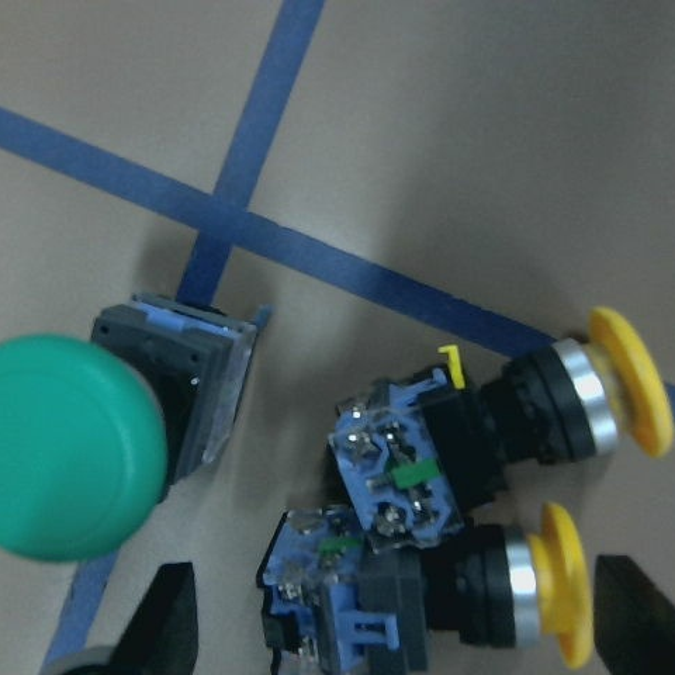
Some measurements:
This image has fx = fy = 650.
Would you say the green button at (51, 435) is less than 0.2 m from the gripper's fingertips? yes
